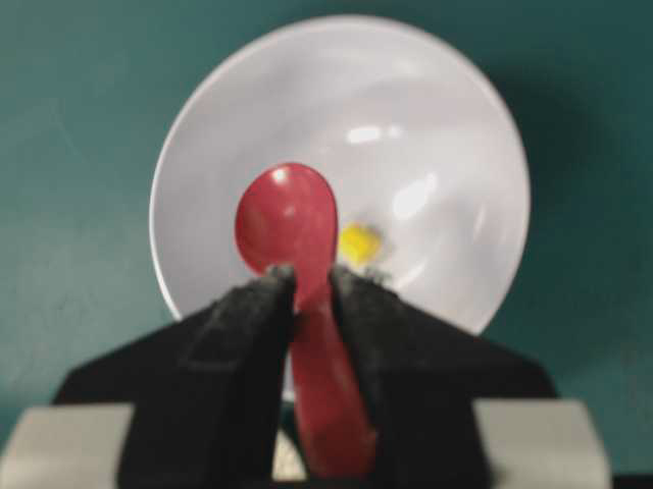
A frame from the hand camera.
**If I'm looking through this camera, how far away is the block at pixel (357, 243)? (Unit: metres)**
0.289 metres.

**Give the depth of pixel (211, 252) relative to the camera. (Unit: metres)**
0.289 metres.

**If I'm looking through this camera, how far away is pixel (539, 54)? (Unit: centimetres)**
30.1 centimetres.

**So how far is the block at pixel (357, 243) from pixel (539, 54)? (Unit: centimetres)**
12.0 centimetres.

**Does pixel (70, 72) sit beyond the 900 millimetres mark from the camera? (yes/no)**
No.

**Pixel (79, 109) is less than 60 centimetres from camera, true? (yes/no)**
Yes.

